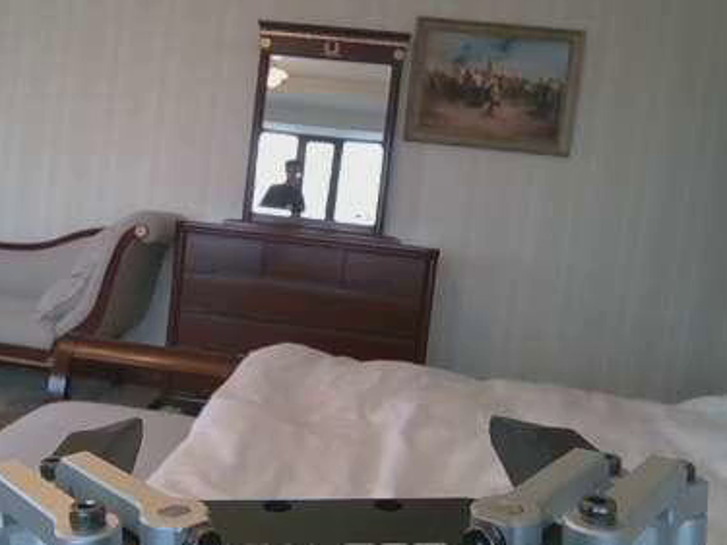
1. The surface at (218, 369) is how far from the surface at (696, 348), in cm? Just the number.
284.0
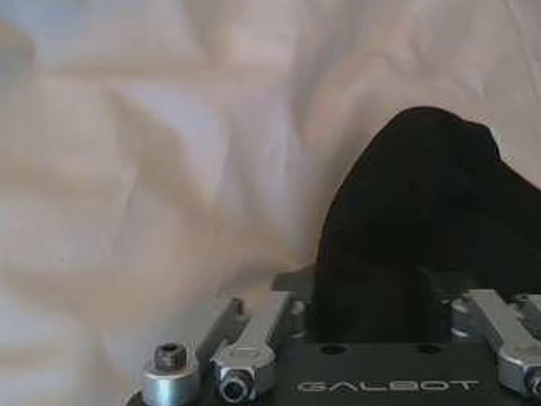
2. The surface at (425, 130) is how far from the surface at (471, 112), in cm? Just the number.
8.9
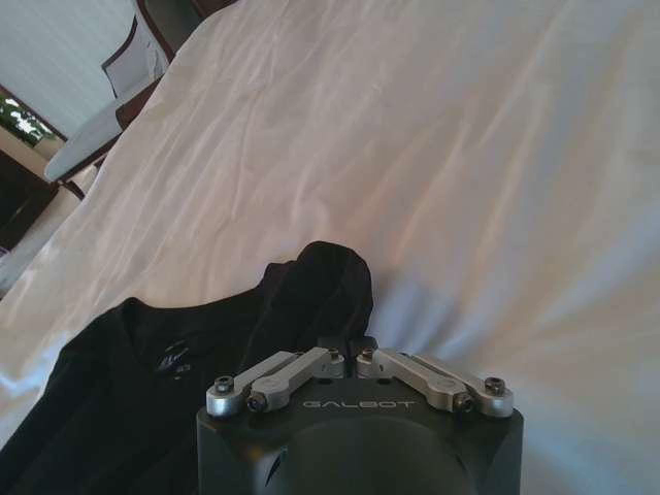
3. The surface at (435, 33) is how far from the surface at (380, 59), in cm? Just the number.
6.0
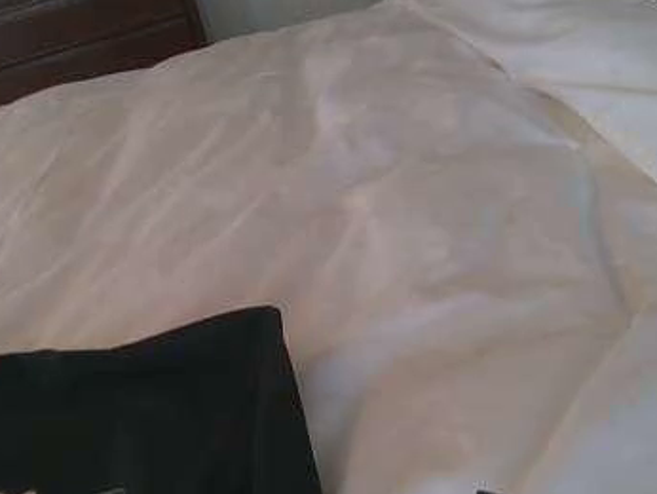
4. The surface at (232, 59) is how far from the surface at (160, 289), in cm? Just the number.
80.4
